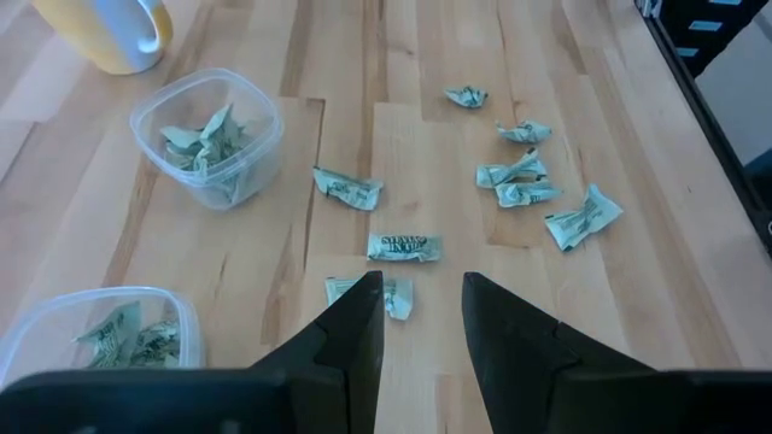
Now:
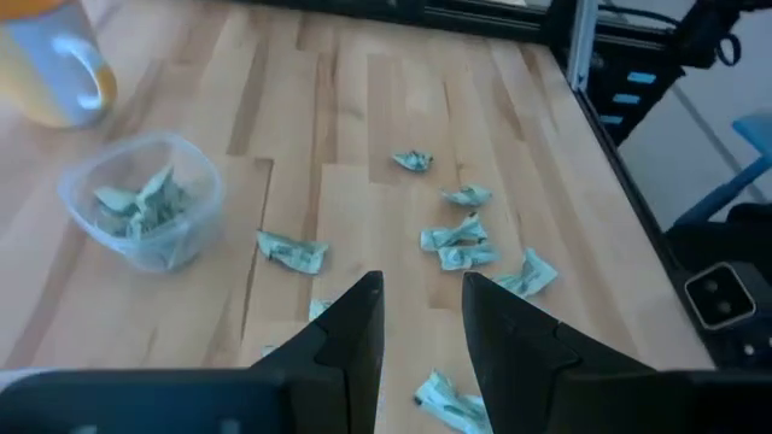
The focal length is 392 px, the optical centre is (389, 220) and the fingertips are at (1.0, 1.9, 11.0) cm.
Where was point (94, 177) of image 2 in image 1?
[160, 115]
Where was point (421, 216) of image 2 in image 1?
[477, 153]
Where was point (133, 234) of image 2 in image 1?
[200, 168]
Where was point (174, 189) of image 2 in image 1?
[233, 127]
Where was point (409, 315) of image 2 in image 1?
[467, 251]
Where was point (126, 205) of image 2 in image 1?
[190, 142]
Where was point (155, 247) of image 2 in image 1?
[219, 183]
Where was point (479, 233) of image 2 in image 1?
[538, 170]
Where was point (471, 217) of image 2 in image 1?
[529, 154]
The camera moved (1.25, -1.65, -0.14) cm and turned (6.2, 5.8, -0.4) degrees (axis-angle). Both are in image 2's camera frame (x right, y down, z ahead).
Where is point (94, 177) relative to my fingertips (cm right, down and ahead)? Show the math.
In image 1: (160, 115)
Lens distortion: small
Without the rotation = (160, 115) rotated by (-6.2, -5.8, 0.4) degrees = (110, 152)
Shift in y = 152 − 177 = -25 px
Pixels from centre = 152 − 220 = -68 px
Depth = (focal length × move down − pixels from centre × move ahead) ÷ shift = (392 × (-1.65) − (-68) × (-0.14)) ÷ (-25) = (-646.8 − 9.52) ÷ (-25) = -656.32 ÷ (-25) = 26.3 cm
Right of the camera ≈ -20.0 cm
Down from the camera ≈ -2.9 cm
From the fingertips = (right, down, depth) − fingertips = (-20.0, -2.9, 26.3) − (1.0, 1.9, 11.0) = (-21.0, -4.8, 15.3) cm
Would closing now pinch that exact spot? no
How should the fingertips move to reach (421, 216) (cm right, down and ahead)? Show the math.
In image 1: (477, 153)
Lens distortion: small
Without the rotation = (477, 153) rotated by (-6.2, -5.8, 0.4) degrees = (436, 197)
Shift in y = 197 − 216 = -19 px
Pixels from centre = 197 − 220 = -23 px
Depth = (focal length × move down − pixels from centre × move ahead) ÷ shift = (392 × (-1.65) − (-23) × (-0.14)) ÷ (-19) = (-646.8 − 3.22) ÷ (-19) = -650.02 ÷ (-19) = 34.2 cm
Right of the camera = (x − centre x) × depth ÷ focal length = (421 − 389) × 34.2 ÷ 392 = 2.8 cm
Down from the camera = (y − centre y) × depth ÷ focal length = (216 − 220) × 34.2 ÷ 392 = -0.3 cm
From the fingertips = (right, down, depth) − fingertips = (2.8, -0.3, 34.2) − (1.0, 1.9, 11.0) = (1.8, -2.2, 23.2) cm
Would closing now pinch that exact spot? no
